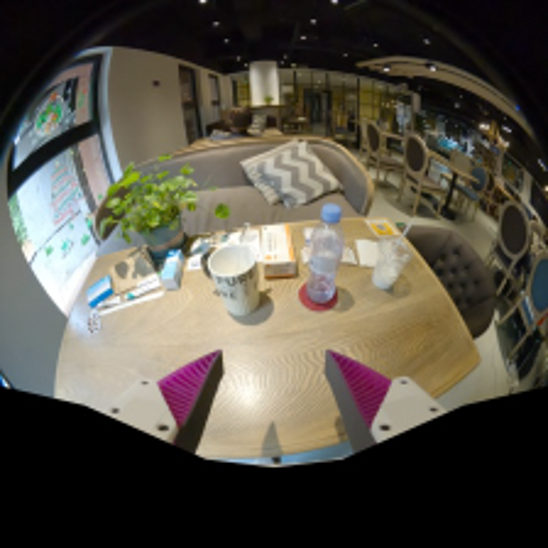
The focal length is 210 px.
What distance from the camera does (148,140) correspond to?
1.68 metres

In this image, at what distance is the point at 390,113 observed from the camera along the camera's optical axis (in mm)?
4302

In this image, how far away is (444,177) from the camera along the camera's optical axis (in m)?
2.54

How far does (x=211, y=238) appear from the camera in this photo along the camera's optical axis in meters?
0.65

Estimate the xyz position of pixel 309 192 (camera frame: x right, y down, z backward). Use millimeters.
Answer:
(204, -485, -1210)

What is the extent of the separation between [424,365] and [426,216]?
257.2 cm

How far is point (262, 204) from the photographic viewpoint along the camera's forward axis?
4.072 feet

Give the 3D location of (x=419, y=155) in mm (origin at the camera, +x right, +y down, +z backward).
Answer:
(1560, -1271, -1627)

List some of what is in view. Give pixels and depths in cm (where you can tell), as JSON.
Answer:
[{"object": "book", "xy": [277, 245], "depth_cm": 52.4}, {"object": "pot", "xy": [152, 206], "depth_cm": 45.3}, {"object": "small glass cup", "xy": [387, 265]}, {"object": "round wooden table", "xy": [270, 368], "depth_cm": 36.4}, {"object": "small pink coaster", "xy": [321, 302], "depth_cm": 45.8}, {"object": "water bottle", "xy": [324, 255]}]

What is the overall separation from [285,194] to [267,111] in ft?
13.51

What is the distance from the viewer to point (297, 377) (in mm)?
348

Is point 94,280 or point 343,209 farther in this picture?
point 343,209

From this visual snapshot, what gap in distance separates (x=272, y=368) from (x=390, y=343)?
0.802ft

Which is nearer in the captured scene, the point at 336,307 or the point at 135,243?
the point at 336,307

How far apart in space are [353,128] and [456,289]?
6.28 m

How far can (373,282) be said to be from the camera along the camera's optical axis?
49.9cm

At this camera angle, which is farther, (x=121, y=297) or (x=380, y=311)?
(x=121, y=297)

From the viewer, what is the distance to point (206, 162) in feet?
4.31
